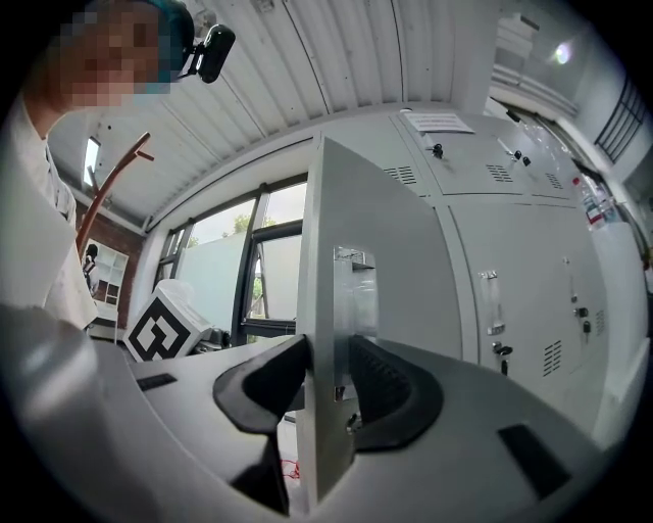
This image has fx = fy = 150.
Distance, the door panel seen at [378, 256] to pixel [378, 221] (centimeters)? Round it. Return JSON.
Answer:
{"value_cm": 3}
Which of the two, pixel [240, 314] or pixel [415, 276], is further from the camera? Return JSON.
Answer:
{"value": "pixel [240, 314]"}
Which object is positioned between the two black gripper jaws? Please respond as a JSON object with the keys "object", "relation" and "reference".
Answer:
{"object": "open cabinet door", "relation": "between", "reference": "black gripper jaws"}
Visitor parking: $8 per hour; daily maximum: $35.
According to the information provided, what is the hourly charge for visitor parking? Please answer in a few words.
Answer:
$8 per hour
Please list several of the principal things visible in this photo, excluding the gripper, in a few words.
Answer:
Person, metal cabinets, keys, windows
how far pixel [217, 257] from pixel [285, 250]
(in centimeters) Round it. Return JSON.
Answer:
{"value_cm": 91}
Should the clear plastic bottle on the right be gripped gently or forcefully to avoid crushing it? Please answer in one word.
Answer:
Gently
